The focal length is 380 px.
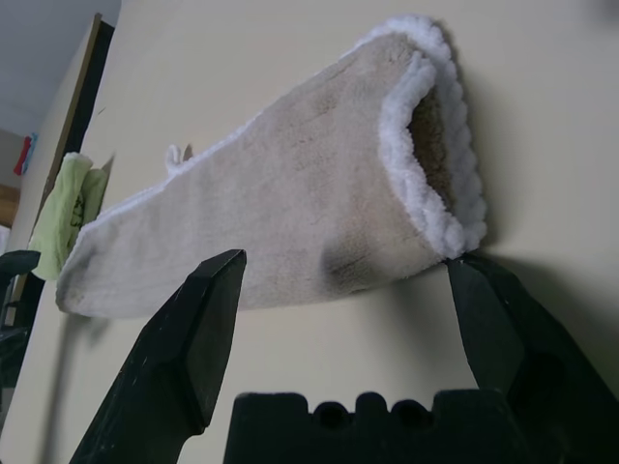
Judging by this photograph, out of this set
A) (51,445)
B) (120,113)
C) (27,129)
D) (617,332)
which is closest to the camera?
(617,332)

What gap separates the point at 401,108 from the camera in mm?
117

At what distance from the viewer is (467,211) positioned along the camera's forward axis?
0.123m

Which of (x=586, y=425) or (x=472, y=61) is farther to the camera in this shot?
(x=472, y=61)

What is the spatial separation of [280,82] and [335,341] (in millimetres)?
174

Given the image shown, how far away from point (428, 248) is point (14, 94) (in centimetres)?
250.7

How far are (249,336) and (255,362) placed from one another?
0.049ft

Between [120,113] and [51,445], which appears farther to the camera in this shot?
[120,113]

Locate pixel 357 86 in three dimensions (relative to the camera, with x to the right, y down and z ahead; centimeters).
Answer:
(2.0, -5.8, 14.7)

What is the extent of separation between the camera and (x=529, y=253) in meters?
0.109

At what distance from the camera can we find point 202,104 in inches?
13.59

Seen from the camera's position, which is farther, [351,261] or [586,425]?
[351,261]

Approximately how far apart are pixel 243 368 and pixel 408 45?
164 mm

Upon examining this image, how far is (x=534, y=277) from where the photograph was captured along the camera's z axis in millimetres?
106

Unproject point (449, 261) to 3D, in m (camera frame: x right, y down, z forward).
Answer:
(0.046, 0.008, 0.120)

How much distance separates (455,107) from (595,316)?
81 millimetres

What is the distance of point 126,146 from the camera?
0.529 metres

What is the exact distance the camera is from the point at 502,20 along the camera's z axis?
136 mm

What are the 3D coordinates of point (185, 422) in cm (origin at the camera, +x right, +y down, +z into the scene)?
(-2.6, 4.1, 8.3)

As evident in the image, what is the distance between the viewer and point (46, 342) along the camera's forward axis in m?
0.557

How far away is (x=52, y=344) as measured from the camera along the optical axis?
52.7 cm

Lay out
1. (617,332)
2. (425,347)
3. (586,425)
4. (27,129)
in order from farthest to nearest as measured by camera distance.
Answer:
(27,129) → (425,347) → (617,332) → (586,425)

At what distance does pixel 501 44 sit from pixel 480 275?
0.089 meters
